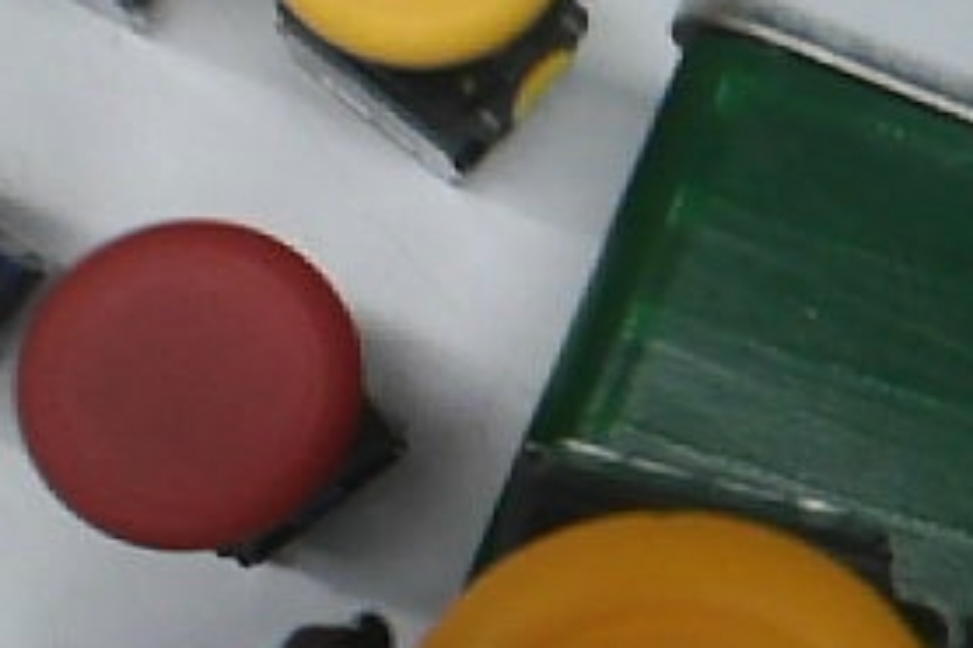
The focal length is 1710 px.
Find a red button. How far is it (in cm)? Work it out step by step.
Position in the image: (194, 352)
Edge pixels: (19, 385), (358, 385)
Size in pixels = 358 − 19 = 339 px
True size ≈ 3.7 cm
Distance = focal length × true size / size in pixels = 1710 × 3.7 / 339 = 18.7 cm
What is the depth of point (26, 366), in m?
0.194
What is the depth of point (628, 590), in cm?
11.6
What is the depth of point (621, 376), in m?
0.207
